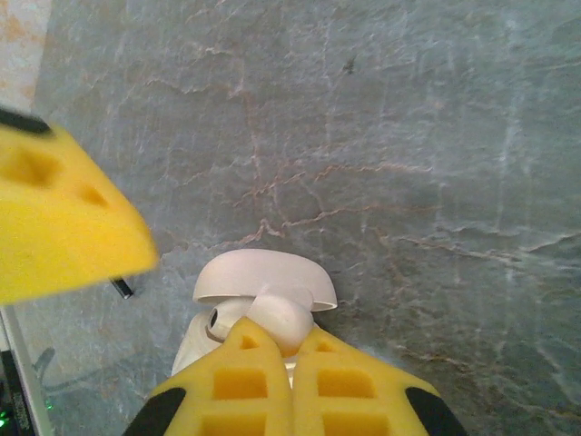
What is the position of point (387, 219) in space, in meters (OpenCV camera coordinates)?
(0.028, 0.001, 0.108)

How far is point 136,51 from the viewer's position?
0.241 m

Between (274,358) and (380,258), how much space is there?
49mm

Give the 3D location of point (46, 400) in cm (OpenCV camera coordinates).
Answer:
(-20.9, 15.7, 29.8)

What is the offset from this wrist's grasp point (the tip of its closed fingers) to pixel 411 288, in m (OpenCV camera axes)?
(0.033, -0.014, 0.008)

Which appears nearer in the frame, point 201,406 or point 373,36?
point 201,406

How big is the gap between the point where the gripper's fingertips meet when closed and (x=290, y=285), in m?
0.016

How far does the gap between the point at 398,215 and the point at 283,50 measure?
0.282 ft

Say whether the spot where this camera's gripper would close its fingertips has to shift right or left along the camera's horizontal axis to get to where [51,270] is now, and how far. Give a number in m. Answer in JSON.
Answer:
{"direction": "left", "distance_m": 0.054}

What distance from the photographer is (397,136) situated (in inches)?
4.27

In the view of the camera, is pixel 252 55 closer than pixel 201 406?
No

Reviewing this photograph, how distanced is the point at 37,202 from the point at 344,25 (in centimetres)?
11.0

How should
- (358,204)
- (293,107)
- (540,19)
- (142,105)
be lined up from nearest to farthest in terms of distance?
(540,19) → (358,204) → (293,107) → (142,105)

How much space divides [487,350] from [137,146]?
21.7 cm

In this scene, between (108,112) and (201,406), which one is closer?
(201,406)

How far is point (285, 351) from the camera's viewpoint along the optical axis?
0.268 feet

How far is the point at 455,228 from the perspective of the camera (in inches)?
3.74

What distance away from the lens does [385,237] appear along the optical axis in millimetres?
108

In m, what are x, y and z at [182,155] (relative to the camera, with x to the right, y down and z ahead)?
(-0.059, -0.032, 0.189)

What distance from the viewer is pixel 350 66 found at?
122 millimetres

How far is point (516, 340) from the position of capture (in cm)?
8.3

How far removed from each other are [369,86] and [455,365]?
8.7cm

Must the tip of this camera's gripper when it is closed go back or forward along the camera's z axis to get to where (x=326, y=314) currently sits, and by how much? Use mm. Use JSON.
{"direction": "forward", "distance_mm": 26}

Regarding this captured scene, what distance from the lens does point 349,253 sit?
116mm

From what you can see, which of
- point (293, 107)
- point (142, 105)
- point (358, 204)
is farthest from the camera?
point (142, 105)

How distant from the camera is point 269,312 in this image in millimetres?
86

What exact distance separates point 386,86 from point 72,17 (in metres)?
0.380
